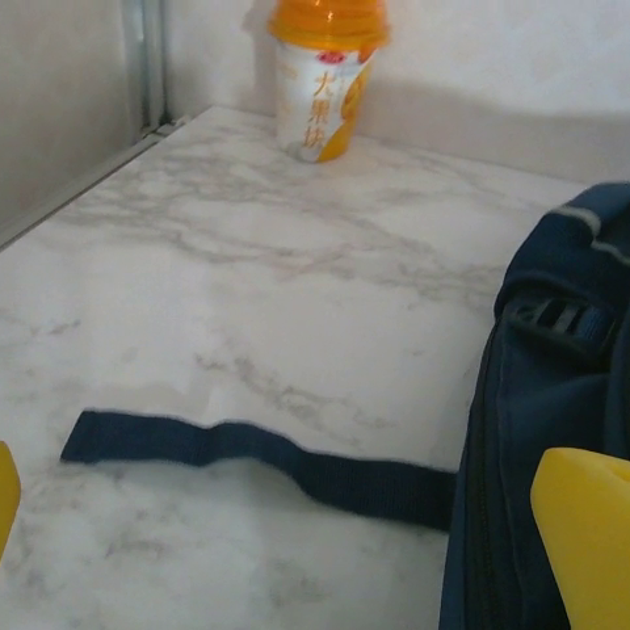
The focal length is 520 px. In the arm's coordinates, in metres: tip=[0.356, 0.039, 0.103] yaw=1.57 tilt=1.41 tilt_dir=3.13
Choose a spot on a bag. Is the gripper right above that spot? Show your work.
Bag: pixel (588, 360)
Going straight down, the gripper lands: below the picture
Error right in the picture ≈ 0.117 m
Error up in the picture ≈ 0.081 m
Picture right, in the arm's axes = (cos(yaw), sin(yaw)) = (cos(1.57), sin(1.57)) = (0.001, 1.000)
Picture up, in the arm's axes = (-sin(yaw), cos(yaw)) = (-1.000, 0.001)
Move = error right × picture right + error up × picture up = 0.117 × (0.001, 1.000) + 0.081 × (-1.000, 0.001) = (-0.081, 0.117) m
New position = tip + move = (0.356, 0.039) + (-0.081, 0.117) = (0.275, 0.156) m
Length of the move = √((-0.081)² + 0.117²) = 0.142 m
Lined up (within 0.02 m)? 0.142 ≥ 0.02, so no
